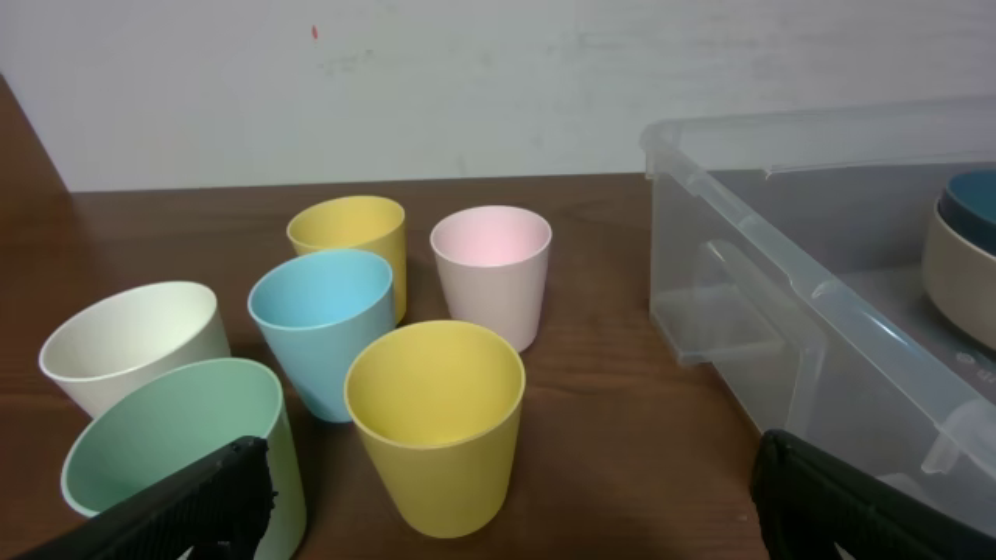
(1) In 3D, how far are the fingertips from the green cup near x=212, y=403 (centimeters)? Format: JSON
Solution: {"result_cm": 19.3}
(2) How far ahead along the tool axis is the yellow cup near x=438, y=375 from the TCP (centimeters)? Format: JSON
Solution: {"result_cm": 13.5}
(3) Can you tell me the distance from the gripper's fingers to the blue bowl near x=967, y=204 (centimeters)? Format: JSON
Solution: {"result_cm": 34.6}
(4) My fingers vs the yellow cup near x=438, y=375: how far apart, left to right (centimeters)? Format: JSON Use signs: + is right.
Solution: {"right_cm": -3.1}
